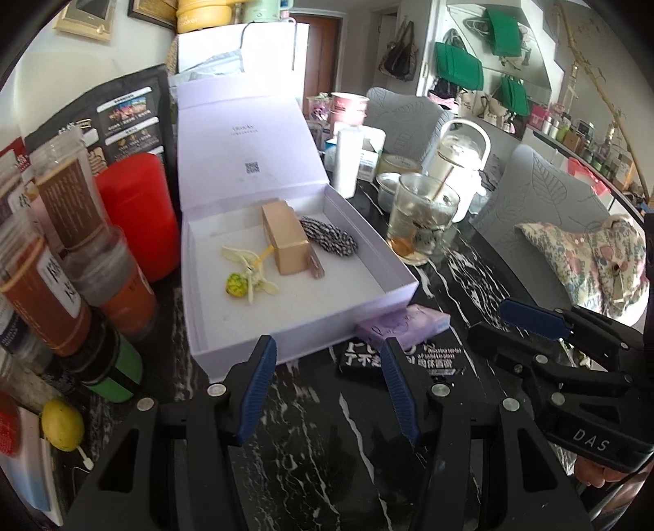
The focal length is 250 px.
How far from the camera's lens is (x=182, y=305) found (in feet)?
0.861

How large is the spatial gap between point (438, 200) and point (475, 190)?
0.140 m

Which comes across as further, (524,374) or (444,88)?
(444,88)

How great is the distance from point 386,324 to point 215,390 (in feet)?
0.599

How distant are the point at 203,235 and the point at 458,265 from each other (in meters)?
0.391

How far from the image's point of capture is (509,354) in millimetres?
98

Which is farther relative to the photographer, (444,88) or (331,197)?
(444,88)

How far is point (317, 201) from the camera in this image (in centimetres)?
38.5

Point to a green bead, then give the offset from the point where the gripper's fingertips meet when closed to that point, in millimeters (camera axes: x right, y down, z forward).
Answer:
(236, 286), offset (-96, -24, 130)

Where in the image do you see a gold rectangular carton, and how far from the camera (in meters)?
(286,241), 0.280 meters

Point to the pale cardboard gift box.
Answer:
[286, 327]

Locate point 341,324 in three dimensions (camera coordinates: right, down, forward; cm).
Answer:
(1.5, 4.5, 22.8)

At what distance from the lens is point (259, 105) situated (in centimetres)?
36.3

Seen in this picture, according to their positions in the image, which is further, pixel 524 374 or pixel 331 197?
pixel 331 197

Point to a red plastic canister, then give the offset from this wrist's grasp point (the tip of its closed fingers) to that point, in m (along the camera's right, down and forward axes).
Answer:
[137,216], offset (-0.203, -0.099, 0.079)

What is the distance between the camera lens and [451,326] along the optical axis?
276mm

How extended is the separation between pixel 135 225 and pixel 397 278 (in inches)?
11.81

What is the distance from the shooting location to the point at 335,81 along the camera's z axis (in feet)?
9.493

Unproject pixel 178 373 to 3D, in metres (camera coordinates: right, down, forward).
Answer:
(-0.148, 0.097, 0.207)

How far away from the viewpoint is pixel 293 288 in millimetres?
292

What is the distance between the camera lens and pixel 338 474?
0.162 metres
